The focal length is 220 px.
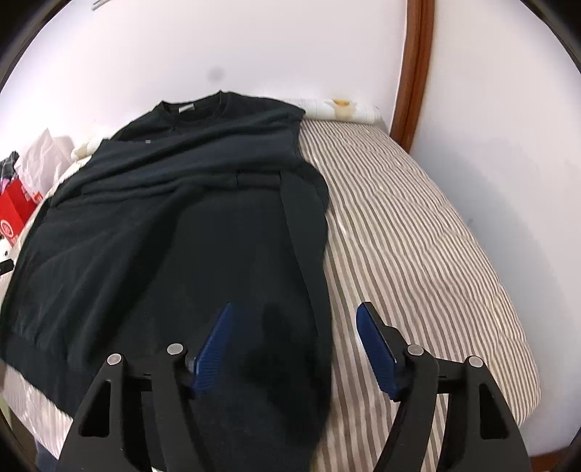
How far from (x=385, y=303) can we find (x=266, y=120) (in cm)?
37.7

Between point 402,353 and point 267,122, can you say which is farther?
point 267,122

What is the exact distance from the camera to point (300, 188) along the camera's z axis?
24.4 centimetres

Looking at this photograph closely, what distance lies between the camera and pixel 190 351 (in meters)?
0.069

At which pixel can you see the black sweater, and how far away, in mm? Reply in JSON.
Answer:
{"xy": [187, 108], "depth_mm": 405}

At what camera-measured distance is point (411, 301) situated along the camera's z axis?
0.178m

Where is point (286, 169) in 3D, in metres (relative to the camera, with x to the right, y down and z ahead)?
(-0.010, -0.091, 0.254)

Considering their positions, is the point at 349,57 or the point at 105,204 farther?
the point at 349,57

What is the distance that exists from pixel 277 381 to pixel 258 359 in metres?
0.020

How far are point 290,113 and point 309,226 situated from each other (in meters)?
0.318

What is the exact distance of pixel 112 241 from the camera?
0.567 ft

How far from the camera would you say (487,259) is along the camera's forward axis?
21.5 cm

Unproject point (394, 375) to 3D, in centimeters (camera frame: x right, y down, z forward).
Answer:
(3.5, 4.5, 6.3)

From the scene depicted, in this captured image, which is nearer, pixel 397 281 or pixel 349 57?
pixel 397 281

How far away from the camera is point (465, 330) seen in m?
0.153

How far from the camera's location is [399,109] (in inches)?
18.77

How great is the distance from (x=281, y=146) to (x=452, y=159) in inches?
14.80

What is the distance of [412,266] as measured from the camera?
8.08 inches
